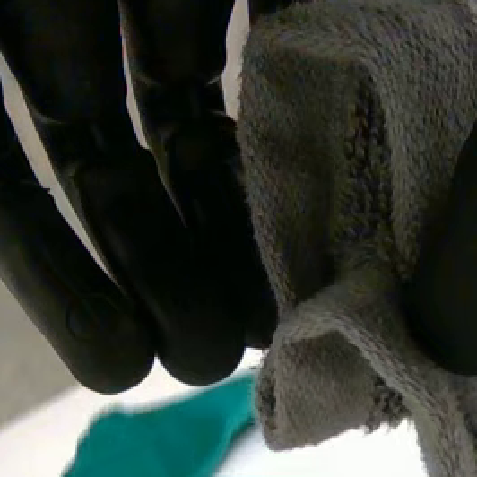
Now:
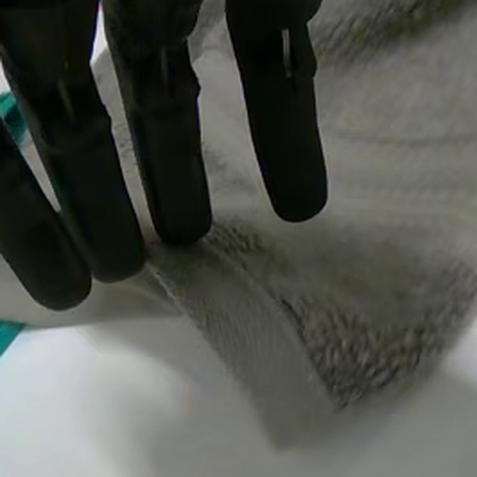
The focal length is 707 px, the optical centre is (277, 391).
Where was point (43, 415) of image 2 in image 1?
out of view
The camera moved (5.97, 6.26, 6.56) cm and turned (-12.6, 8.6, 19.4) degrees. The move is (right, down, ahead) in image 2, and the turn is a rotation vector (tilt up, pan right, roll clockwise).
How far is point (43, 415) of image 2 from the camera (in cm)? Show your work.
Same point in image 1: out of view, so can't triangulate
Depth ≈ 25.9 cm
